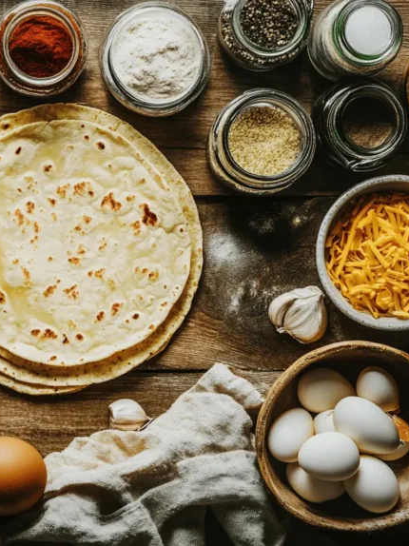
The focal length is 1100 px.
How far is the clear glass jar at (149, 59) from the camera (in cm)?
95.1
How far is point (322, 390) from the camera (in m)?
0.953
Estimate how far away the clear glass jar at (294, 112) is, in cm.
94.8
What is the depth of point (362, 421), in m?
0.915
